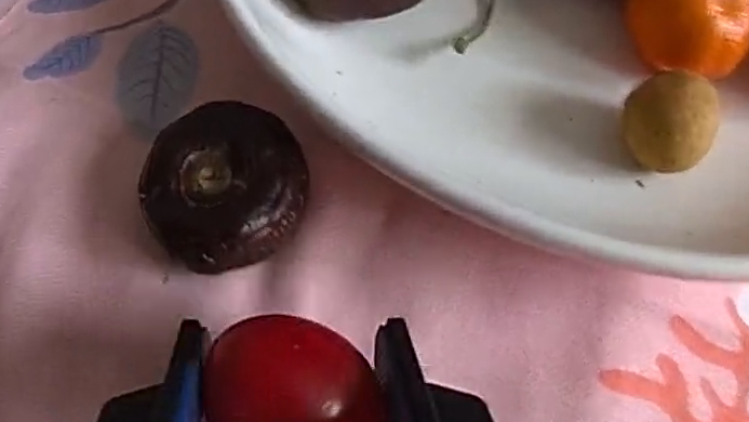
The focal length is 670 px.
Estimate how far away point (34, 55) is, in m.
0.199
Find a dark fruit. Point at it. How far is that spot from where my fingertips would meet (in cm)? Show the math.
Where the fingertips would meet: pixel (304, 355), depth ≈ 12.9 cm
Dark fruit: pixel (226, 171), depth ≈ 14.7 cm
Forward = object depth - fingertip depth = 14.7 - 12.9 = 1.8 cm
Right of the fingertips ≈ -1.7 cm
Down from the fingertips ≈ -3.7 cm
Straight-line distance = √(forward² + right² + down²) = √(1.8² + (-1.7)² + (-3.7)²) = 4.5 cm
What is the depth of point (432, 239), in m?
0.154
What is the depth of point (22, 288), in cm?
15.6
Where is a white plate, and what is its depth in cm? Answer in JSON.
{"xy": [508, 132], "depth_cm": 16.0}
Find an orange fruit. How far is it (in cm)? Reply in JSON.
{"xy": [687, 0], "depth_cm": 14.2}
